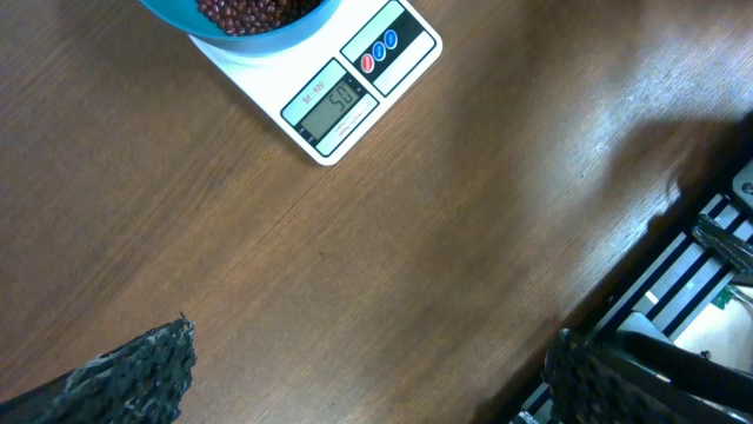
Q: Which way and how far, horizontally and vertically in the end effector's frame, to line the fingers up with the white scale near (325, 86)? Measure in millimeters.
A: left by 44 and up by 26
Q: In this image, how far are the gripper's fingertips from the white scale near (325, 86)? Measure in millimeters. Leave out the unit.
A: 272
